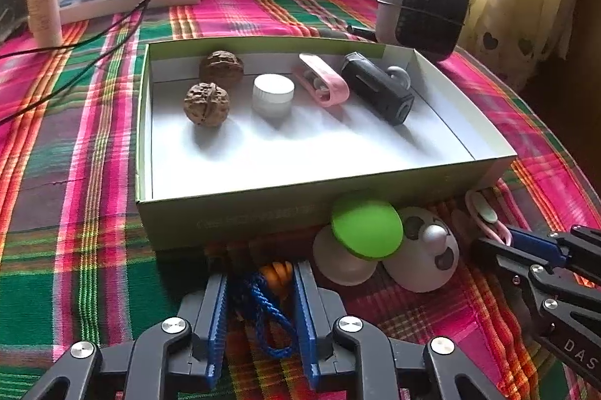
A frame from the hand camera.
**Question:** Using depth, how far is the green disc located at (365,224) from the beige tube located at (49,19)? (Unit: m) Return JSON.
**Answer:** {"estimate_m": 0.352}

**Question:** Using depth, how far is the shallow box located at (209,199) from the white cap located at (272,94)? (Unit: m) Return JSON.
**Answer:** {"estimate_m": 0.104}

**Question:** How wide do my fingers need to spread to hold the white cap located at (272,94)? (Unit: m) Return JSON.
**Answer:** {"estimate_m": 0.026}

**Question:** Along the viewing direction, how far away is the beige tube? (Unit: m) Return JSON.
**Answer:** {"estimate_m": 0.233}

